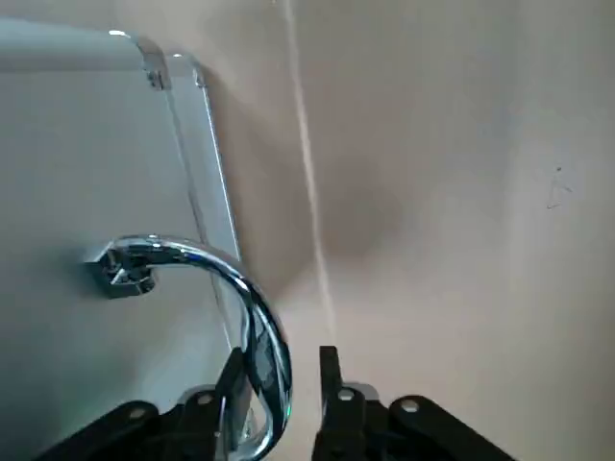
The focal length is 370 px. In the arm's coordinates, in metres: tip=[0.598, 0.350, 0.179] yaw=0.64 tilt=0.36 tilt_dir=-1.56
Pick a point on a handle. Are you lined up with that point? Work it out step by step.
Handle: at (122, 266)
Where the gripper would land: (288, 362)
Offset right in the picture ≈ -0.058 m
Offset up in the picture ≈ 0.046 m
Picture right, in the arm's axes = (cos(yaw), sin(yaw)) = (cos(0.64), sin(0.64)) = (0.802, 0.597)
Picture up, in the arm's axes = (-sin(yaw), cos(yaw)) = (-0.597, 0.802)
Move = offset right × picture right + offset up × picture up = -0.058 × (0.802, 0.597) + 0.046 × (-0.597, 0.802) = (-0.074, 0.002) m
Target = tip + move = (0.598, 0.350) + (-0.074, 0.002) = (0.524, 0.352) m
Length of the move = √((-0.074)² + 0.002²) = 0.074 m
Lined up (within 0.02 m)? 0.074 ≥ 0.02, so no
